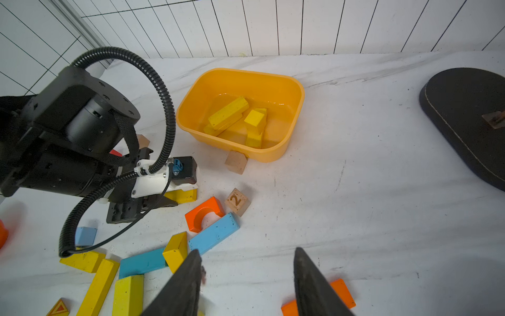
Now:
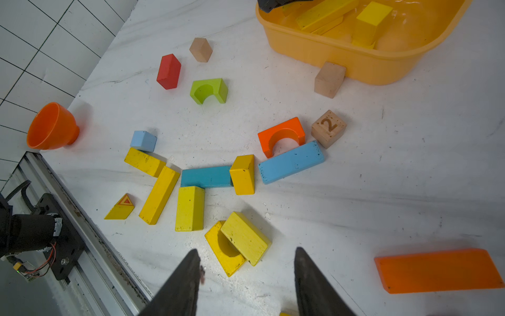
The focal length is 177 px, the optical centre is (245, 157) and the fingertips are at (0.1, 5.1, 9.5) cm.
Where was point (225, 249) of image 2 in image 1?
out of view
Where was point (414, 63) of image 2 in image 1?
[287, 145]
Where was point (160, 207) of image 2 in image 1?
[97, 306]
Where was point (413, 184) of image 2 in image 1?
[299, 235]
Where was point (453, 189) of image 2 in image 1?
[322, 234]
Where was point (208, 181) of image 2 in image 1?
[145, 266]
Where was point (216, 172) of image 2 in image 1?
[152, 255]
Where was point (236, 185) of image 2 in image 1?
[170, 265]
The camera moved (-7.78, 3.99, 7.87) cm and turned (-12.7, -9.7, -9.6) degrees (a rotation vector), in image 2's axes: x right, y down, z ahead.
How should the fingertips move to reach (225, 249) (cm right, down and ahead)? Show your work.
In image 1: out of view, so can't triangulate
Estimated depth ~ 23.1 cm
Right of the camera ~ -2.5 cm
Down from the camera ~ 11.2 cm
Offset = (right, down, depth) - fingertips = (-2.5, 11.2, 23.1) - (0.1, 5.1, 9.5) = (-2.6, 6.1, 13.6) cm
Between the fingers? no
